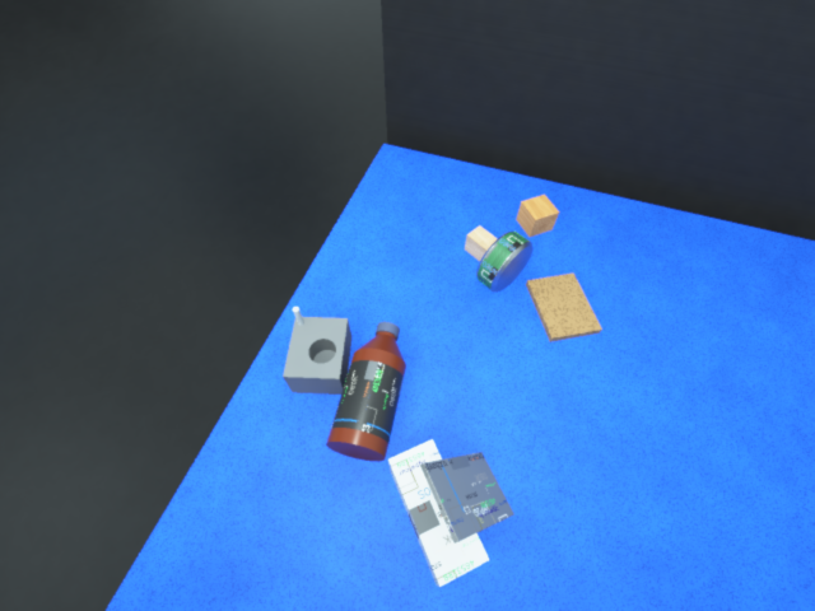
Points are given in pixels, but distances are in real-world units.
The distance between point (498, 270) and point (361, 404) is 248 millimeters.
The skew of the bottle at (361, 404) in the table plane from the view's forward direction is 12°.
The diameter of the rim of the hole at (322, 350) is 33 millimeters.
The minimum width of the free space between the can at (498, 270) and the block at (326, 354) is 187 millimeters.
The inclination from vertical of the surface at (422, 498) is 90°.
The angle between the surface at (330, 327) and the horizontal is 0°.
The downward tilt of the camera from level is 57°.
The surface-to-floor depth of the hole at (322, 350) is 30 millimeters.
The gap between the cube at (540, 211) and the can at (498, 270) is 55 millimeters.
